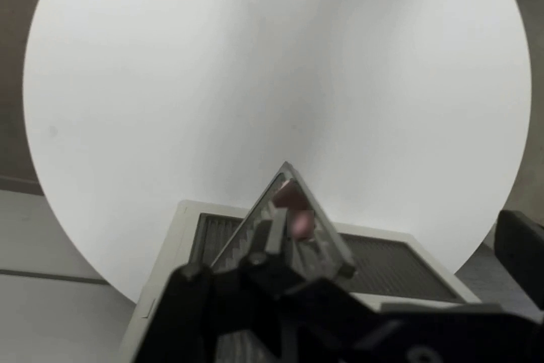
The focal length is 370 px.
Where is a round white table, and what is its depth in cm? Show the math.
Pixel: (277, 101)
Endpoints: (30, 150), (523, 150)
Size in the image = 523 - 30 = 493 px
Physical size ≈ 91.4 cm
Depth = focal length * physical size / size in the image = 370 * 91.4 / 493 = 68.6 cm
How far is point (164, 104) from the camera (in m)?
0.616
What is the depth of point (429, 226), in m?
0.786
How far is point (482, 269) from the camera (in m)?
1.418
